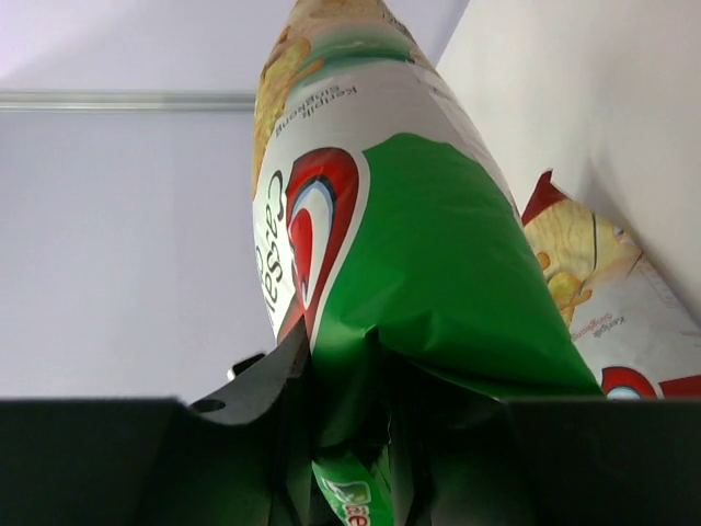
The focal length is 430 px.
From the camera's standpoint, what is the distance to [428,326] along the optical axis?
95 mm

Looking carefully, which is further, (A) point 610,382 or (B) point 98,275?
(B) point 98,275

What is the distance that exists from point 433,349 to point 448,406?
0.075 feet

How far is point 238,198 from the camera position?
0.905 meters

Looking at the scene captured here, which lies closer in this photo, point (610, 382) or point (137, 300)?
point (610, 382)

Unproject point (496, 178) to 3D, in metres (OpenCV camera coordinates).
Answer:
(0.042, -0.026, 0.126)

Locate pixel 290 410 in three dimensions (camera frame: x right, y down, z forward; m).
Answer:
(-0.011, 0.025, 0.076)

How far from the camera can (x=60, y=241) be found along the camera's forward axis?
86.0 centimetres

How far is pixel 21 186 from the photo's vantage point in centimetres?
85.9

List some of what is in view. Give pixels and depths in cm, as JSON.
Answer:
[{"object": "green bag", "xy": [405, 252], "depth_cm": 10.3}]

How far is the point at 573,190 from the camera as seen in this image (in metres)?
0.392

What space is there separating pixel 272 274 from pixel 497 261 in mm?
87

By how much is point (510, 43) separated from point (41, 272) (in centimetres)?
92.8

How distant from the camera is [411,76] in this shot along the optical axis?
144mm

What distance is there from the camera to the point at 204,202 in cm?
89.7

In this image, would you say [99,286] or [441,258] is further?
[99,286]

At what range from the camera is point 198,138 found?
90.8 centimetres

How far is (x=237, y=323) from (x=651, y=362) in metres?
0.766
